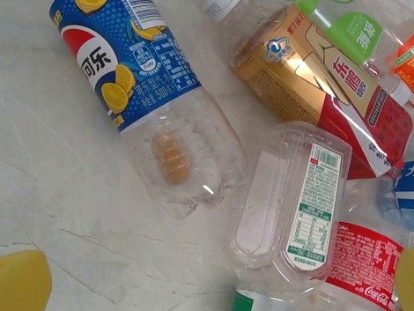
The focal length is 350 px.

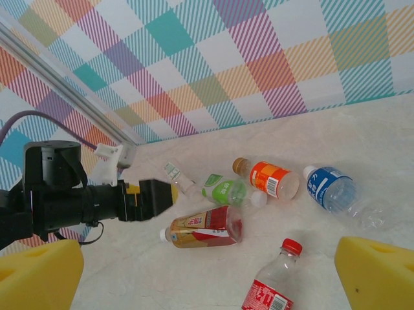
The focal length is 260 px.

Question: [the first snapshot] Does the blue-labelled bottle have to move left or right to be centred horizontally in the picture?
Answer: right

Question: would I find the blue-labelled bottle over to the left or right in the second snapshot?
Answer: right

